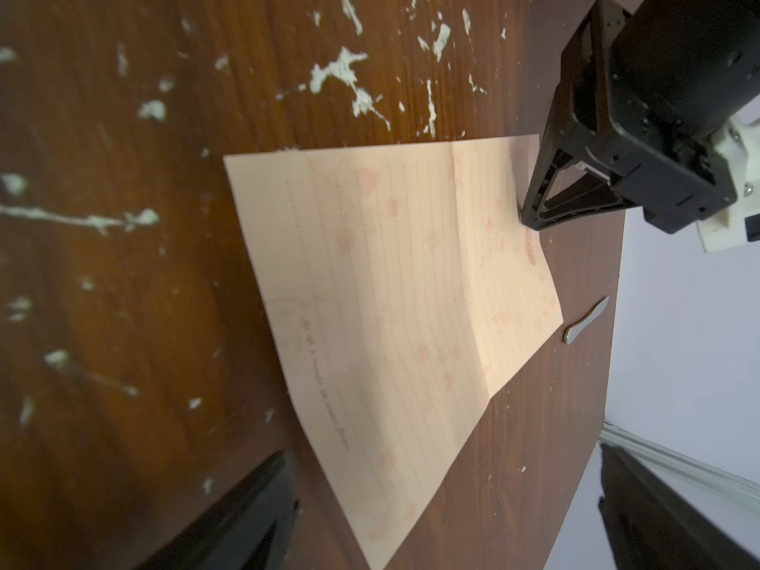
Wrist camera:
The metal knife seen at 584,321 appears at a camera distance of 0.426m.
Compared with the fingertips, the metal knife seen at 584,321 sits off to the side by 0.205m right.
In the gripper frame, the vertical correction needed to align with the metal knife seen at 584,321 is 0.143m down.
